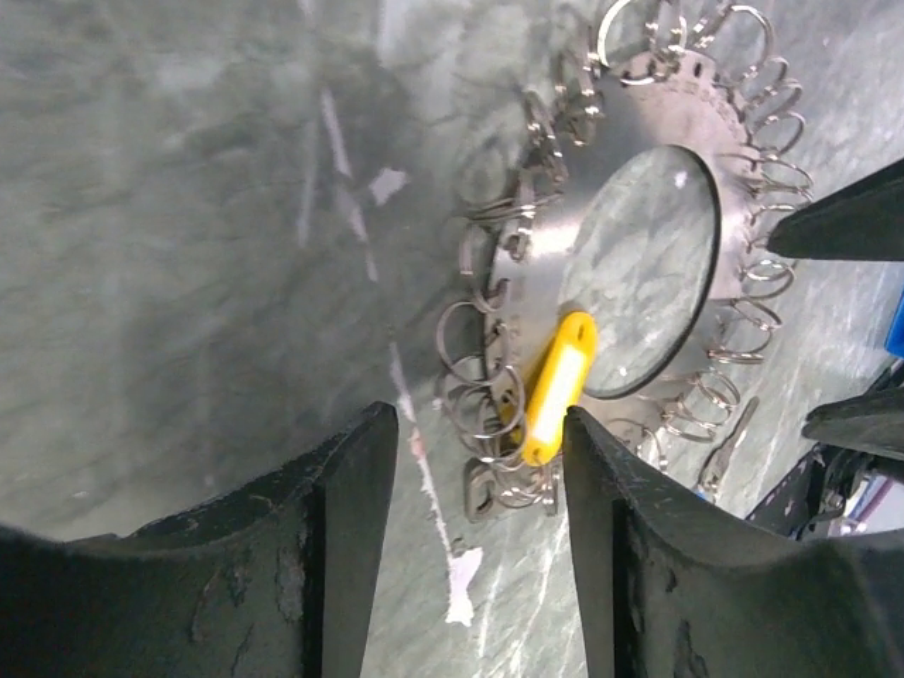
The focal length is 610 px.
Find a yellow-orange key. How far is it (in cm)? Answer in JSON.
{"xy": [572, 346], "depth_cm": 18.5}
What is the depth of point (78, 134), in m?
0.095
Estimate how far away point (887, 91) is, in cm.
29.1
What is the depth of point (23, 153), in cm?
9.1
